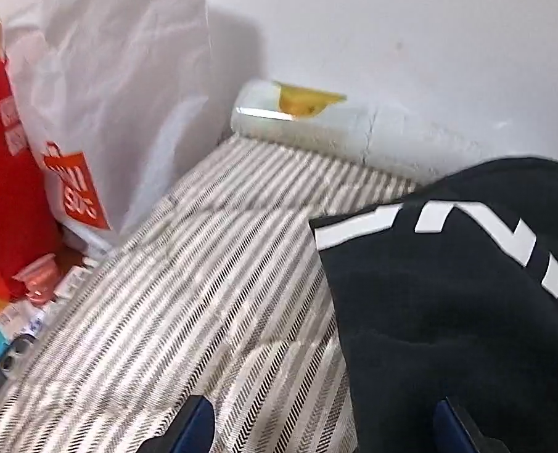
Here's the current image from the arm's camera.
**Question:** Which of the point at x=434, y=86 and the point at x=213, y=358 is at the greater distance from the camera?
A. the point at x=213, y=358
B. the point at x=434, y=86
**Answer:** B

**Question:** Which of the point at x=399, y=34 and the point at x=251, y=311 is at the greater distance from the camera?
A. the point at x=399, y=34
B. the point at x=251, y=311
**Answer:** A

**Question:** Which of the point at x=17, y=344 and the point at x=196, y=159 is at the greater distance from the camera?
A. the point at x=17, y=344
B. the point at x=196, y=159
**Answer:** B

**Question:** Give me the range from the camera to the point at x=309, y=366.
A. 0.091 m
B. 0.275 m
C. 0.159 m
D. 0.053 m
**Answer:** C

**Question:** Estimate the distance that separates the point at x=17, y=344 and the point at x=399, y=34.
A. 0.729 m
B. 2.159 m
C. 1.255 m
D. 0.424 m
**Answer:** D

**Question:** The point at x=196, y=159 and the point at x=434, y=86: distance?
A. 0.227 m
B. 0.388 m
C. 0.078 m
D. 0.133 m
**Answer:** A

